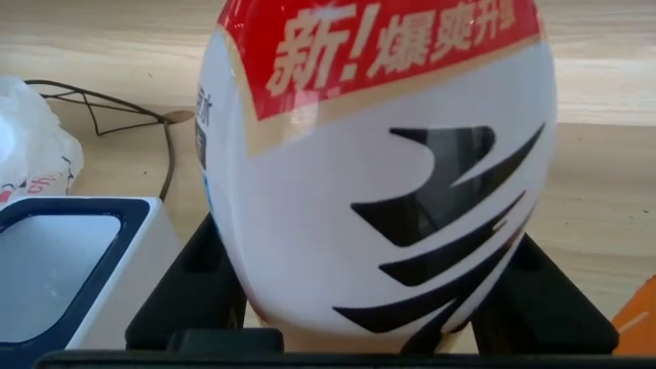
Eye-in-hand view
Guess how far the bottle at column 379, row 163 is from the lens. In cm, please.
5.4
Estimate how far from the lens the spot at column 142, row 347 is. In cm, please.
6.3
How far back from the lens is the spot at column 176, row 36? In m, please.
0.438
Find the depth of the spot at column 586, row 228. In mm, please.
248
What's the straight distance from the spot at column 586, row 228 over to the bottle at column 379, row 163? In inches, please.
10.6
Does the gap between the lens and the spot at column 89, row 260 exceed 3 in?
Yes
